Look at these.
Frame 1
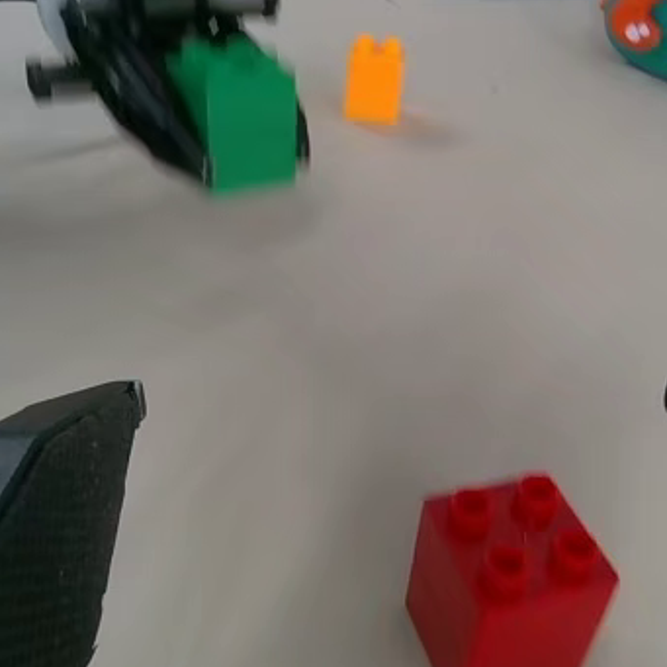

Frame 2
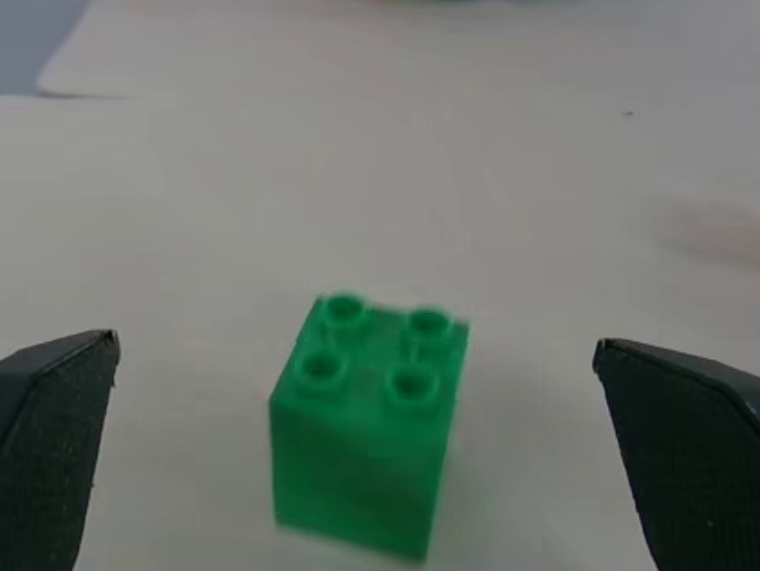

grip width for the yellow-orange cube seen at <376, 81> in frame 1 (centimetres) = 3.3
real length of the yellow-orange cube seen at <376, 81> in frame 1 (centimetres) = 4.8
